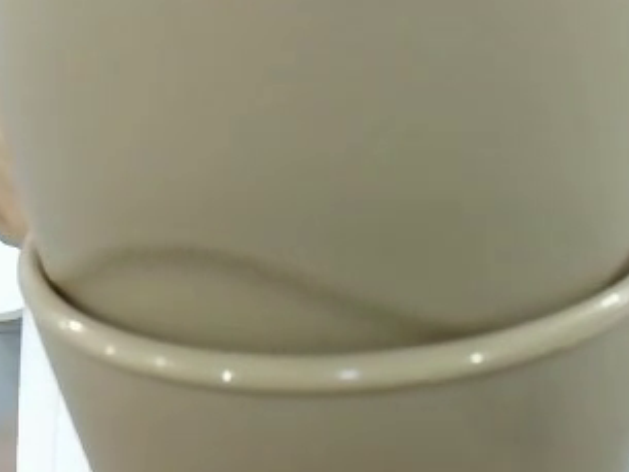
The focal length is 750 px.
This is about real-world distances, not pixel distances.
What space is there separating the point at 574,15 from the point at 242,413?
0.146 ft

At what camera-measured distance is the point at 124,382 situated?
68 millimetres

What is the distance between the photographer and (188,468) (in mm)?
71

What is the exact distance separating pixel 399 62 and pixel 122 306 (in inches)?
1.35

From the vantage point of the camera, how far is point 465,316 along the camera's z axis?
2.57 inches

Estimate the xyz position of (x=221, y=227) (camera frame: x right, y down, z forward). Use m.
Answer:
(-0.008, -0.001, 0.063)

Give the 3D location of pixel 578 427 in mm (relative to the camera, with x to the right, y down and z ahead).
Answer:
(27, 20, 73)

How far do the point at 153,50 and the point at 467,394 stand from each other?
40 mm

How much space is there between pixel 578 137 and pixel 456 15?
0.63 inches

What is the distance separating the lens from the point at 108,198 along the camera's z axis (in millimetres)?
65

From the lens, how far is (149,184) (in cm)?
6.2

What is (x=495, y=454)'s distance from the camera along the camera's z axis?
2.72 inches

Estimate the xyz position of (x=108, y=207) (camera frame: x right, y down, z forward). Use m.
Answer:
(-0.018, -0.003, 0.065)

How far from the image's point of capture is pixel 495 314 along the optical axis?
66mm

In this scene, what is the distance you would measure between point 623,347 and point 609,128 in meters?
0.02

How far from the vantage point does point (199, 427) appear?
0.07 m

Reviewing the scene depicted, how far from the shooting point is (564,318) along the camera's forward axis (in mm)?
66
